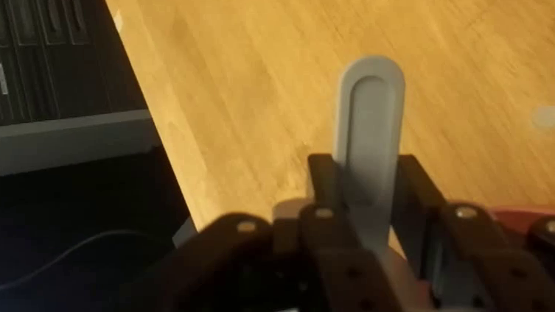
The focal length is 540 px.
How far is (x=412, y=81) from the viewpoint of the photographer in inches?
12.77

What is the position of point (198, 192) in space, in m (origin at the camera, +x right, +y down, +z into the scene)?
(-0.083, 0.038, 0.568)

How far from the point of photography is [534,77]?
0.266 metres

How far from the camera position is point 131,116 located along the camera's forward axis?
5.229 feet

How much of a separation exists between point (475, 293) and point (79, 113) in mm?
1540

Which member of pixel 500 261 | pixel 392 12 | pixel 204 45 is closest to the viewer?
pixel 500 261

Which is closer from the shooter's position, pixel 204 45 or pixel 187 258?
pixel 187 258

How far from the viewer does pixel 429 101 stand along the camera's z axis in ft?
1.041

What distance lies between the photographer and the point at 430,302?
0.136 meters

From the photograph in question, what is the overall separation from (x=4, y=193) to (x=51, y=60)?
1.696 feet

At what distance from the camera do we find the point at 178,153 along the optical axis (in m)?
0.592

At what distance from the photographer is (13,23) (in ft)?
4.807

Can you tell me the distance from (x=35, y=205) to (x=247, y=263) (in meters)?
1.843

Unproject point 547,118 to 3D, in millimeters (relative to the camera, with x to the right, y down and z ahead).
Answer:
(130, -19, 264)

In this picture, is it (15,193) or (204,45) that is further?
(15,193)

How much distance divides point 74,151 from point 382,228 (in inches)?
66.76

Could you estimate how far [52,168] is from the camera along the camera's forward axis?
183.3 centimetres

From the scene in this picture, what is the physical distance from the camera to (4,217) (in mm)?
1717

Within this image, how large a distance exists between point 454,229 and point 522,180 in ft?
0.584

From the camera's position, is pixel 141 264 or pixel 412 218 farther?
pixel 141 264

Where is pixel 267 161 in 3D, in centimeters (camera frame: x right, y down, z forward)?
(-0.9, 0.4, 45.9)

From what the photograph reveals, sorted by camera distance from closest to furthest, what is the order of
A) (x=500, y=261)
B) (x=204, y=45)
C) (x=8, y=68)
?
(x=500, y=261), (x=204, y=45), (x=8, y=68)

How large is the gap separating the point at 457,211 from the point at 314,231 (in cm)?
3.6
